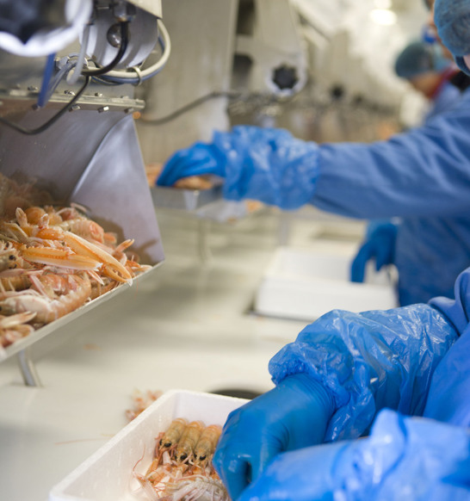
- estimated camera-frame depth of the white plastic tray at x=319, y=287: 1.84 meters
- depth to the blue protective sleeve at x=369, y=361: 1.14 meters
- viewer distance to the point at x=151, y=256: 1.21 meters
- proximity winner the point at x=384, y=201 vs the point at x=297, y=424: The point at x=297, y=424
